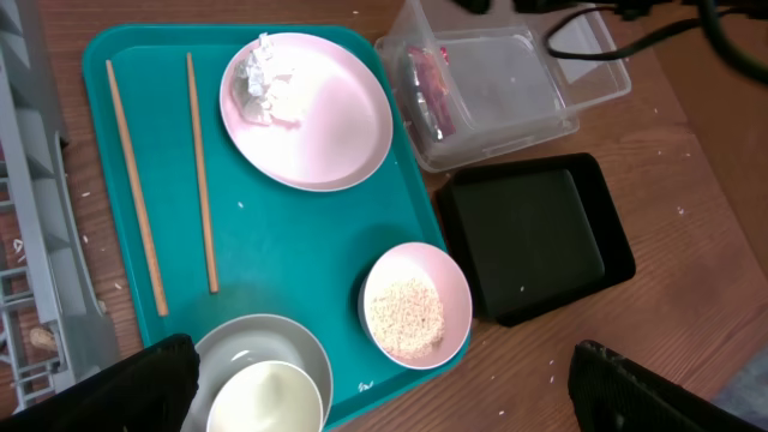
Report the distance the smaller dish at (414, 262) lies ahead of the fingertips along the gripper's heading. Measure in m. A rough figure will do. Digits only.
0.28

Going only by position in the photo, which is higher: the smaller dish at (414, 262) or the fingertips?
the smaller dish at (414, 262)

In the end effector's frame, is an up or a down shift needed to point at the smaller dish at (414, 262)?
down

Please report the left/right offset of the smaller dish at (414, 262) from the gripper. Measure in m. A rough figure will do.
right: 0.03

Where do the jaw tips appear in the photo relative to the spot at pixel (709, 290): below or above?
below

